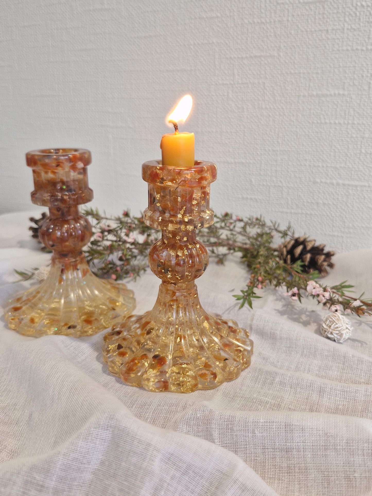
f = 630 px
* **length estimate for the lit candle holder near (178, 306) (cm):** 15.7
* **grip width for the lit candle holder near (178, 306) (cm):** 7.5
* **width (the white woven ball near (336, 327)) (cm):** 1.9
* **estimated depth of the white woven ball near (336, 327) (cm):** 39.5
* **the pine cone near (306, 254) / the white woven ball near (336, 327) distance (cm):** 9.5
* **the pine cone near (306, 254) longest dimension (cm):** 4.5
